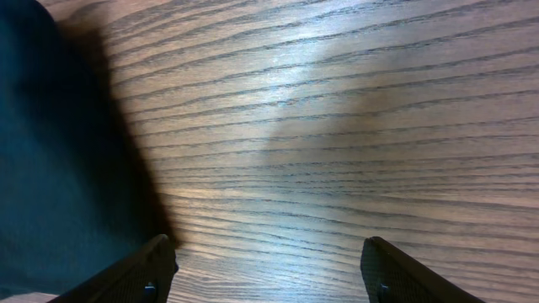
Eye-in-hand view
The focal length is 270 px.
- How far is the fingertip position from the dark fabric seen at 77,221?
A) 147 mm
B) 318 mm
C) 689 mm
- A
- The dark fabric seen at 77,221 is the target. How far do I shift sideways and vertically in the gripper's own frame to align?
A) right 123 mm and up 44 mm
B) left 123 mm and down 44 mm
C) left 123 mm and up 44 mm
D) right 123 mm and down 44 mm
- B
